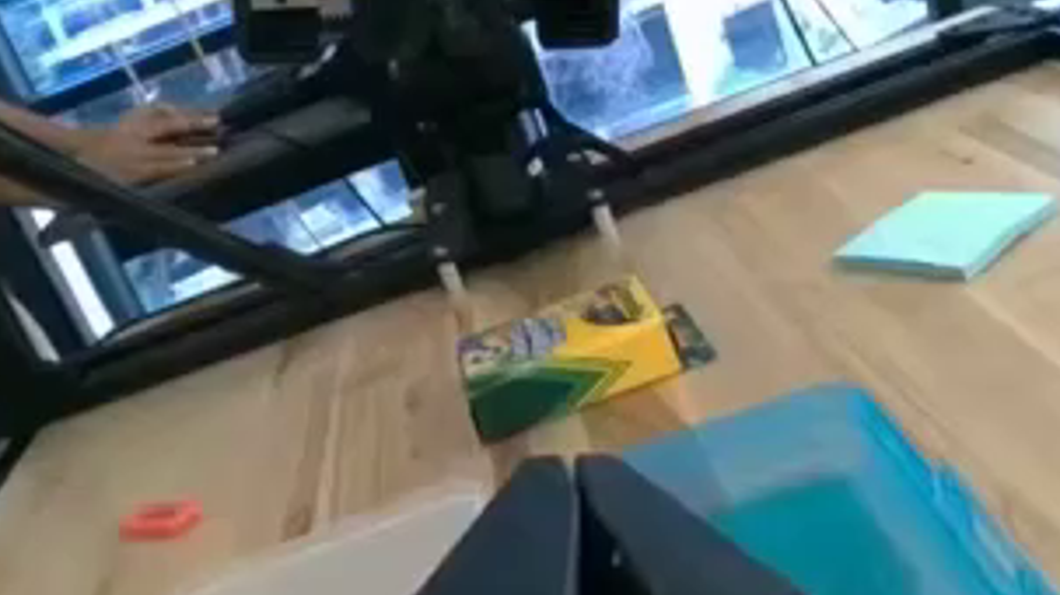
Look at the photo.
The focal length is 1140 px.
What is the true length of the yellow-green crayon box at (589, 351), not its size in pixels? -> 9.9 cm.
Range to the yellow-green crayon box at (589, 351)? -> That's 52.9 cm.
